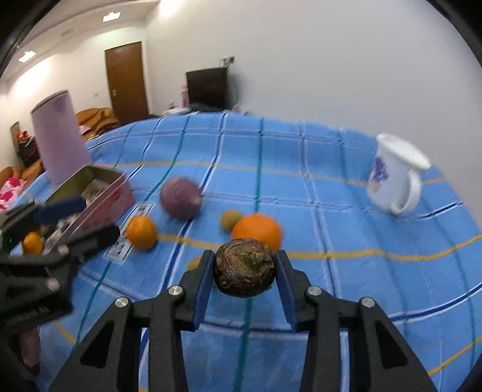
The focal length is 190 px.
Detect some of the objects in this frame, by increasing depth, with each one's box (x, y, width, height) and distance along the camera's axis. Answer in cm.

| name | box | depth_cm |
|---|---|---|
| small yellow-green fruit | [186, 257, 15, 13] | 15.0 |
| orange fruit | [231, 213, 52, 39] | 16.3 |
| orange fruit | [125, 216, 32, 34] | 16.8 |
| purple onion | [160, 177, 42, 43] | 18.9 |
| pink box | [46, 165, 89, 78] | 19.1 |
| small yellow-green fruit | [220, 210, 23, 22] | 19.3 |
| black monitor | [186, 68, 43, 42] | 160.9 |

